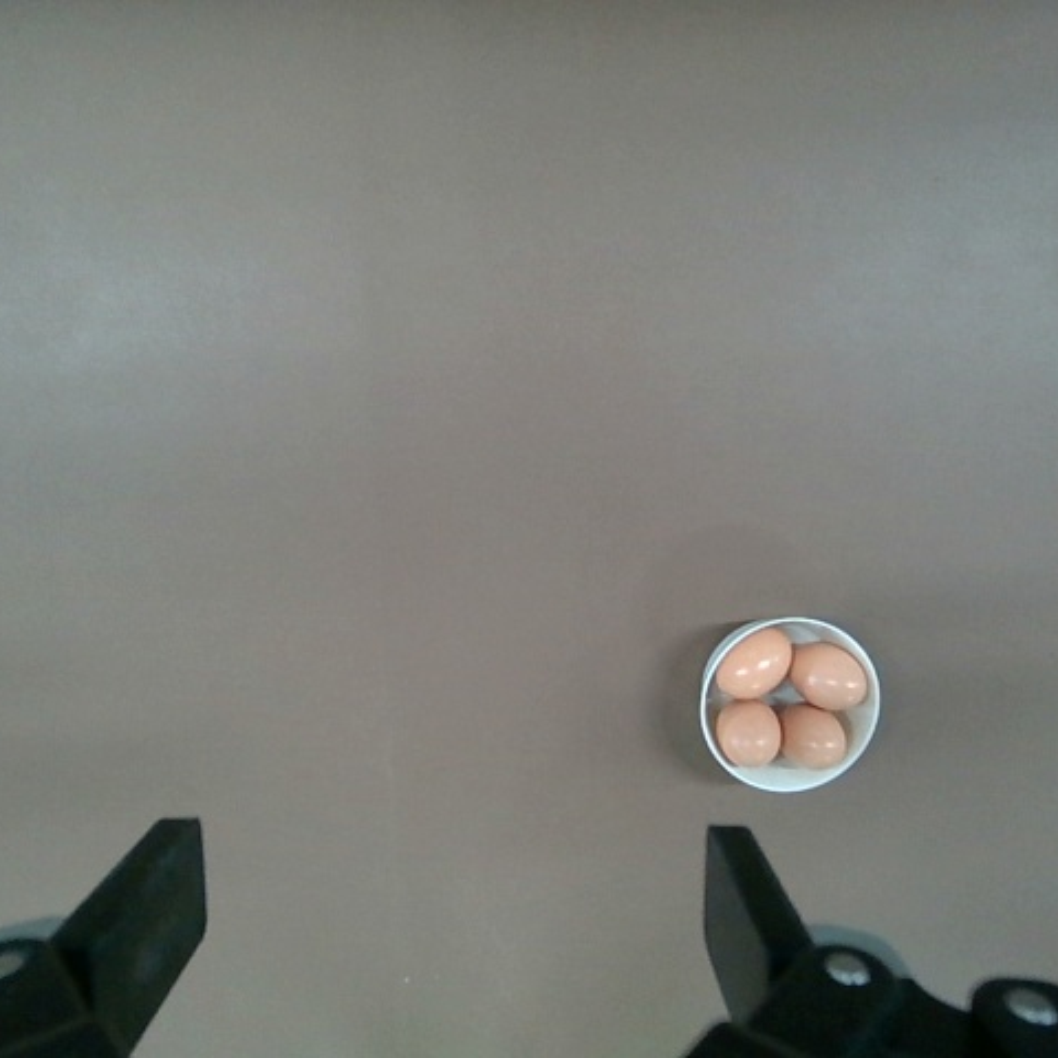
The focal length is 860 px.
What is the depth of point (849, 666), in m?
0.564
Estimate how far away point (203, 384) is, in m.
0.567
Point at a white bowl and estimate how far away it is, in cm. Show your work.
Pixel: (781, 776)
Edges: (699, 705), (878, 705)
Span in pixels = 878 - 699 = 179 px
Real span ≈ 12.1 cm
Depth = focal length * real span / span in pixels = 860 * 12.1 / 179 = 58.1 cm
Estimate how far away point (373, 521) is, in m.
0.583
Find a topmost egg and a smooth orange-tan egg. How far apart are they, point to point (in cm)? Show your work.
Topmost egg: at (750, 671), depth ≈ 56.2 cm
Smooth orange-tan egg: at (829, 677), depth ≈ 56.0 cm
Difference across the image ≈ 5.2 cm
Depth difference = 56.2 - 56.0 = 0.2 cm
Distance = sqrt(difference across the image^2 + depth difference^2) = sqrt(5.2^2 + 0.2^2) = 5.2 cm
